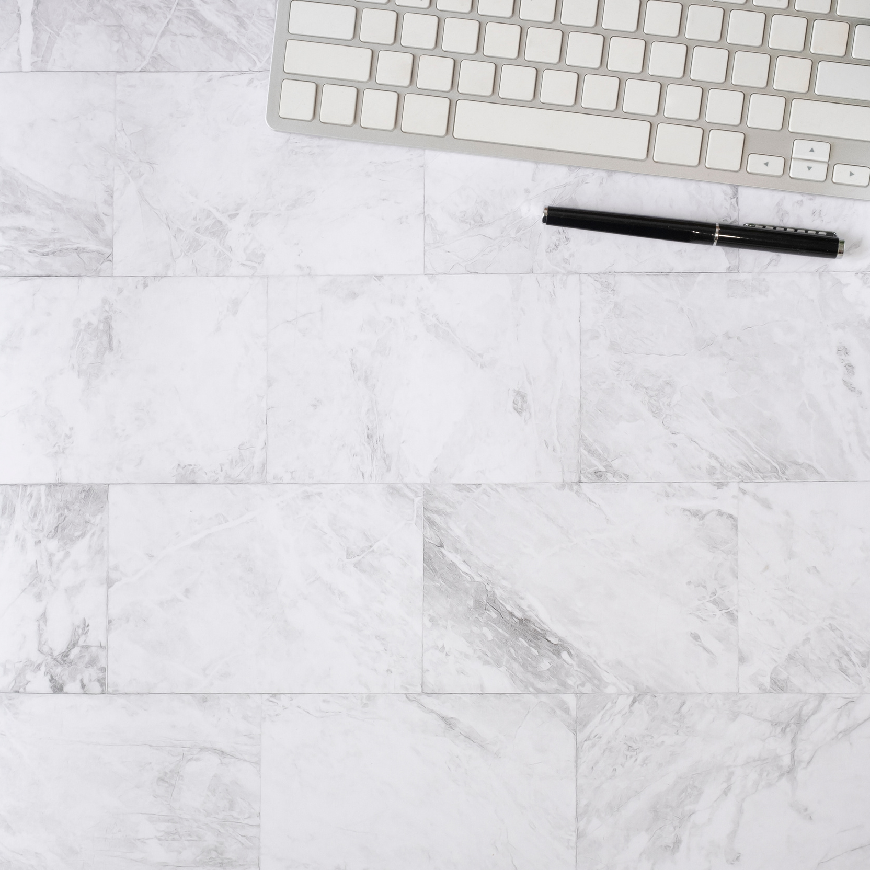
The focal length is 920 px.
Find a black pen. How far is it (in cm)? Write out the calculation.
Pixel: (702, 232)
Endpoints: (543, 214), (843, 245)
Apparent span = √((843 − 543)² + (245 − 214)²) = 302 px
Real span ≈ 14.1 cm
Distance = focal length × real span / apparent span = 920 × 14.1 / 302 = 43.0 cm
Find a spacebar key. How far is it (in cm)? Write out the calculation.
Pixel: (551, 130)
Endpoints: (457, 117), (650, 138)
Apparent span = √((650 − 457)² + (138 − 117)²) = 194 px
Real span ≈ 9.0 cm
Distance = focal length × real span / apparent span = 920 × 9.0 / 194 = 42.7 cm
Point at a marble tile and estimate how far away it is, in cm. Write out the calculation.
Pixel: (581, 588)
Endpoints: (424, 591), (735, 586)
Apparent span = √((735 − 424)² + (591 − 586)²) = 311 px
Real span ≈ 14.9 cm
Distance = focal length × real span / apparent span = 920 × 14.9 / 311 = 44.1 cm
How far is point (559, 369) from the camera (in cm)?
44.0
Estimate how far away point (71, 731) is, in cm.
44.3
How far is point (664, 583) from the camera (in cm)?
43.9
